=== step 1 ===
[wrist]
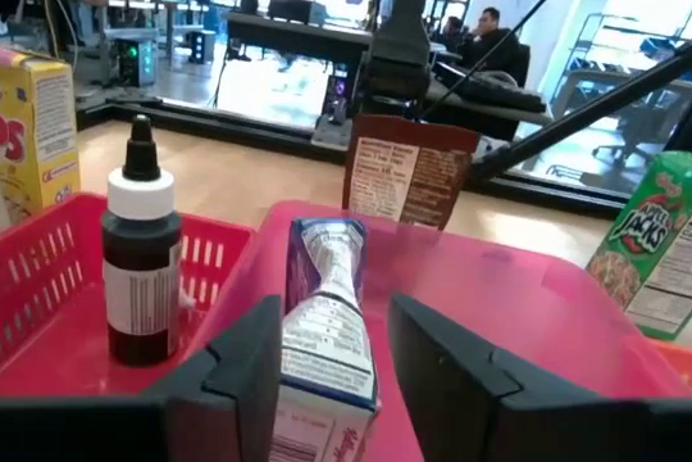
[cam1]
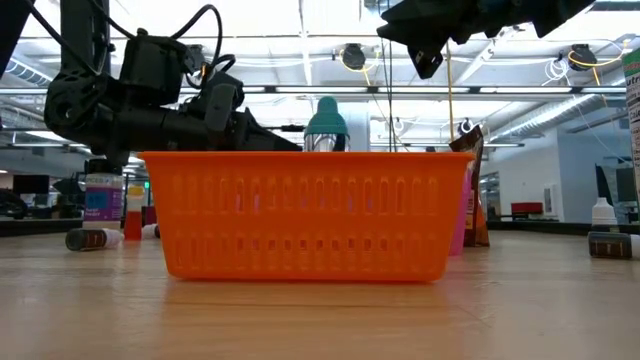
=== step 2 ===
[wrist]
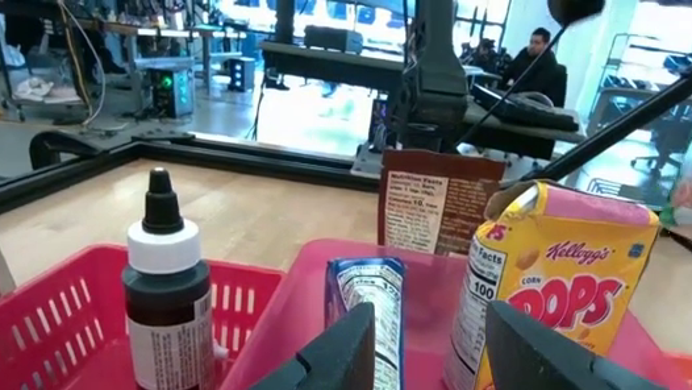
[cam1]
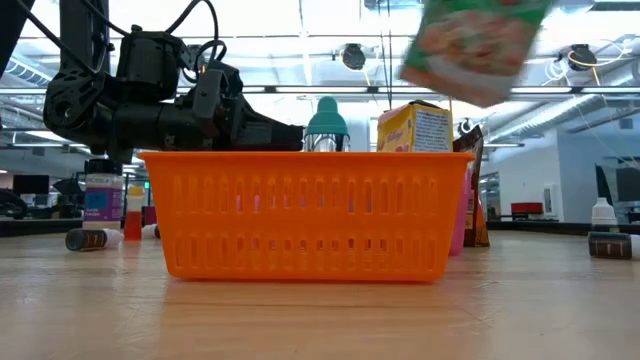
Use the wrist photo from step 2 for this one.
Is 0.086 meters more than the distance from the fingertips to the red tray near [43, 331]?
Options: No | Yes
No
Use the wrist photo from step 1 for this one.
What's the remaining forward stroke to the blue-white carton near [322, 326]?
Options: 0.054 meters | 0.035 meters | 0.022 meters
0.022 meters
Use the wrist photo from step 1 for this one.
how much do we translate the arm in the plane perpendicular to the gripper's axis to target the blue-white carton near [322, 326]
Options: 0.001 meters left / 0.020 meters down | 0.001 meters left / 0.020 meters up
0.001 meters left / 0.020 meters down
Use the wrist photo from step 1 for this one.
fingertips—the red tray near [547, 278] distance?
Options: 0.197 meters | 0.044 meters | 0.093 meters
0.197 meters
